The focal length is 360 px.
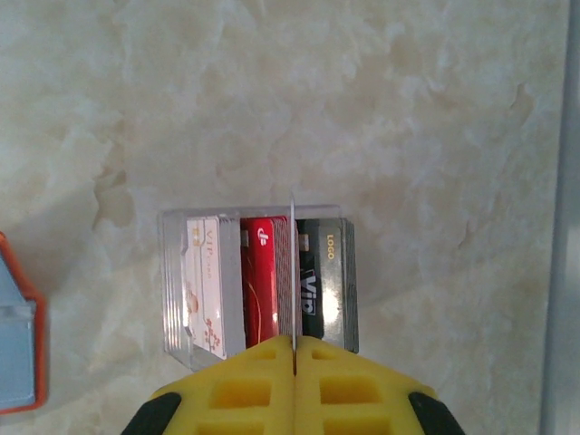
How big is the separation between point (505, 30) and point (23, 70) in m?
0.43

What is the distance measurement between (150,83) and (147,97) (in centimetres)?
1.1

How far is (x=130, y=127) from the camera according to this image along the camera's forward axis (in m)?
0.26

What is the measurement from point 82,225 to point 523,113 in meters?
0.42

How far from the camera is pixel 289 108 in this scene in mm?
291

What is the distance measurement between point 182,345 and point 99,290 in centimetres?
7.1

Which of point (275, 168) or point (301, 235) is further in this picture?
point (275, 168)

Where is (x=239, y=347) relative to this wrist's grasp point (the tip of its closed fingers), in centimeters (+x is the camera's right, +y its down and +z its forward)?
(-3.2, 4.3, 12.8)

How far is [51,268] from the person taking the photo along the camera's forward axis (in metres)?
0.24

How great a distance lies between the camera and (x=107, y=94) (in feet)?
0.82

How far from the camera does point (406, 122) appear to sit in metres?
0.32

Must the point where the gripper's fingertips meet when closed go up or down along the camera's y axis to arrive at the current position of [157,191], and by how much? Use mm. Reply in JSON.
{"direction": "up", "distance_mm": 57}

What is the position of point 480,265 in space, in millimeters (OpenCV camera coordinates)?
(187, 43, 347)

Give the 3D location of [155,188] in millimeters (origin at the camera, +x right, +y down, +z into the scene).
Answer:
(-98, -24, 260)

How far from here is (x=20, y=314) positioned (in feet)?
0.72

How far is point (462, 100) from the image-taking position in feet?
1.12

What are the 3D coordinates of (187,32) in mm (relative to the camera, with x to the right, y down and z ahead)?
(-78, -143, 267)

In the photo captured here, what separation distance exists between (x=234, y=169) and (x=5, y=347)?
189 mm

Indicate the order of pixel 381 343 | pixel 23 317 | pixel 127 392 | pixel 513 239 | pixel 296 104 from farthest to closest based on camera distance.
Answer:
pixel 513 239, pixel 381 343, pixel 296 104, pixel 127 392, pixel 23 317

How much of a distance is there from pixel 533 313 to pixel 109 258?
40.4 cm

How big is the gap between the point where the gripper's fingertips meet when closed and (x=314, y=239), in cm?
14.0

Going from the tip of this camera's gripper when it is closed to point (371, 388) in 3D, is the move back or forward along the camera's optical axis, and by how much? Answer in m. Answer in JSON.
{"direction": "back", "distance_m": 0.025}

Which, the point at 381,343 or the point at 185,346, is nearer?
the point at 185,346

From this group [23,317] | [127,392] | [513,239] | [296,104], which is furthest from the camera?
[513,239]

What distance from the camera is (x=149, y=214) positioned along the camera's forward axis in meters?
0.26

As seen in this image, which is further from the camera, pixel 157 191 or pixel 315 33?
pixel 315 33

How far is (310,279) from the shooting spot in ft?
0.77
